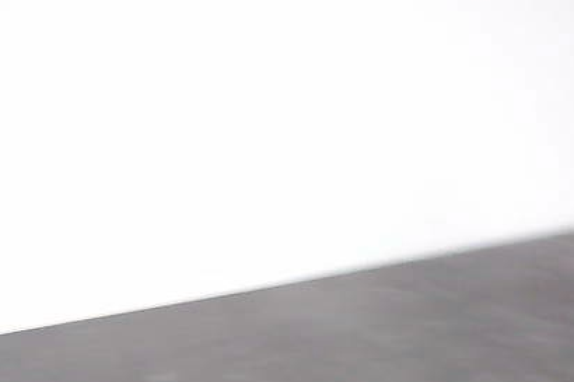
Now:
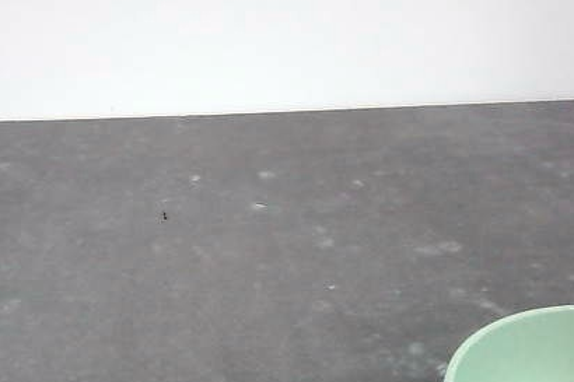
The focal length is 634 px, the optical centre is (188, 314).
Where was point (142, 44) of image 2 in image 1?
[35, 265]
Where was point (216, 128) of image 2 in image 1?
[110, 324]
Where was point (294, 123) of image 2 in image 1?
[176, 310]
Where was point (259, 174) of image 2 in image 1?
[151, 372]
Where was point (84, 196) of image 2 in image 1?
out of view
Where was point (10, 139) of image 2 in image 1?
out of view
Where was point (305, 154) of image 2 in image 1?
[188, 344]
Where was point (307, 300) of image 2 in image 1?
out of view
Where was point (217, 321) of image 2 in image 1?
out of view
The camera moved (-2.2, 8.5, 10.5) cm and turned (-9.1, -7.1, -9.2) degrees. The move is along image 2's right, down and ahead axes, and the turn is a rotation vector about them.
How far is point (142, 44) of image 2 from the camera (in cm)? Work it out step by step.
In image 1: (35, 265)
Lens distortion: small
Corrected for the turn = (35, 265) rotated by (9.1, 7.1, 9.2) degrees = (131, 146)
Parallax in y = 146 - 44 = 102 px
Pixels from centre = 146 - 314 = -168 px
Depth = (focal length · move down - pixels from centre · move ahead) / parallax = (634 · 8.5 - (-168) · 10.5) / 102 = (5389 - (-1764)) / 102 = 7153 / 102 = 70.1 cm
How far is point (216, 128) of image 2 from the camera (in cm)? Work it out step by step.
In image 1: (110, 324)
Lens distortion: small
Corrected for the turn = (110, 324) rotated by (9.1, 7.1, 9.2) degrees = (196, 217)
Parallax in y = 217 - 128 = 89 px
Pixels from centre = 217 - 314 = -97 px
Depth = (focal length · move down - pixels from centre · move ahead) / parallax = (634 · 8.5 - (-97) · 10.5) / 89 = (5389 - (-1018.5)) / 89 = 6407.5 / 89 = 72.0 cm
